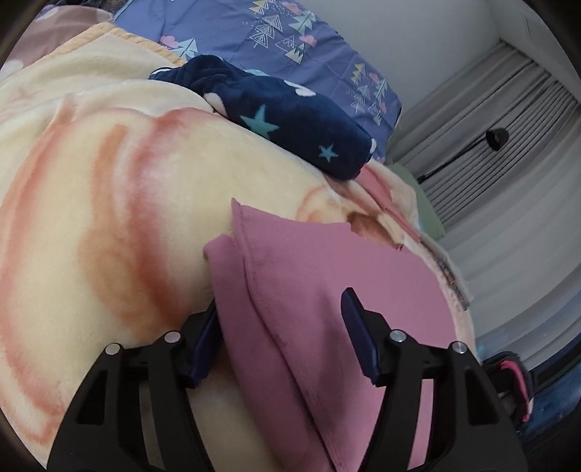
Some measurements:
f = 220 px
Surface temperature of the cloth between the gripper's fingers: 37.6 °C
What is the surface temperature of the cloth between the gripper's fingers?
37.6 °C

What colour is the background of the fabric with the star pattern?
Dark navy blue

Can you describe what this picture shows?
A black gripper reaches toward a piece of cloth lying on a bed with patterned bedding, with pale curtains in the background.

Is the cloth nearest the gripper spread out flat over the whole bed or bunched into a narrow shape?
It is bunched into a narrow, draped shape.

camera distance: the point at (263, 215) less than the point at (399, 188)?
Yes

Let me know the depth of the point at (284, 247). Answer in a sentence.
The estimated depth of the point at (284, 247) from the camera is 14cm.

